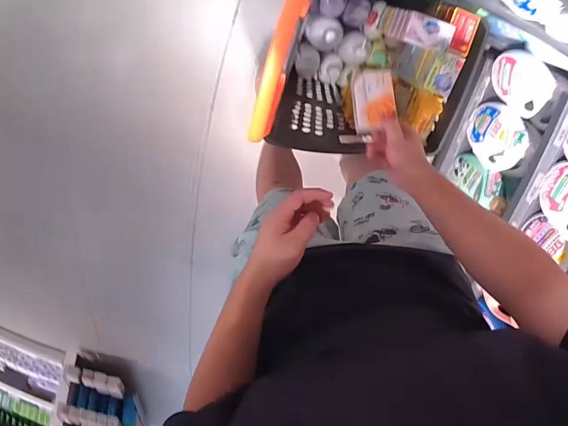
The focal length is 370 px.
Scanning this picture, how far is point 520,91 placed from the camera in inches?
38.02

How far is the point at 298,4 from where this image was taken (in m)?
0.371

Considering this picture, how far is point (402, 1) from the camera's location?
801 millimetres

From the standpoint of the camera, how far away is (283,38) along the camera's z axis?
1.268 feet

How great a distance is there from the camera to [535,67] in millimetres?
884

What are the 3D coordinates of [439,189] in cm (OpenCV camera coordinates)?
(21.6, -3.0, 48.2)

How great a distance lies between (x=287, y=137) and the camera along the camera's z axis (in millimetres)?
732

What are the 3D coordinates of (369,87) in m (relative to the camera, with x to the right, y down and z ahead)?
(0.137, -0.208, 0.571)

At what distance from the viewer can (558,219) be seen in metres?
0.849

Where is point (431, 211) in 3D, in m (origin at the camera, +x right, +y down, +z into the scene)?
(0.205, 0.000, 0.486)

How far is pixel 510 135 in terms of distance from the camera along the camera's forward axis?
99.6 centimetres

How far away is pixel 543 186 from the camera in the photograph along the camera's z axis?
0.869m
